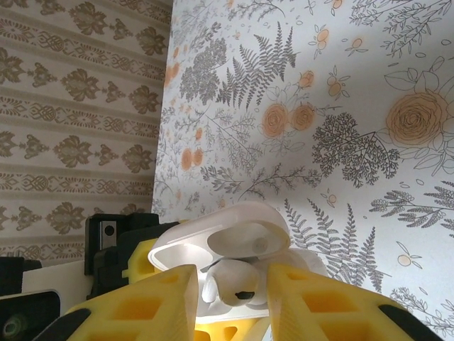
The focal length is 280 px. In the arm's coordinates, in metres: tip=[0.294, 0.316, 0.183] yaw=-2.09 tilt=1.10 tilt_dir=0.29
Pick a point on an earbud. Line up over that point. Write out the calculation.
Earbud: pixel (232, 280)
Going straight down, the gripper lands at: (237, 275)
Offset right in the image: about -0.002 m
Offset up in the image: about -0.001 m
Image right, in the arm's axes = (cos(yaw), sin(yaw)) = (cos(-2.09), sin(-2.09)) = (-0.496, -0.868)
Image up, in the arm's axes = (-sin(yaw), cos(yaw)) = (0.868, -0.496)
Move = offset right * image right + offset up * image up = -0.002 * (-0.496, -0.868) + (-0.001) * (0.868, -0.496) = (0.000, 0.002) m
Target = tip + move = (0.294, 0.316) + (0.000, 0.002) = (0.294, 0.318) m
Length of the move = sqrt(0.000^2 + 0.002^2) = 0.002 m
Lined up already (within 0.02 m)? 0.002 < 0.02, so yes
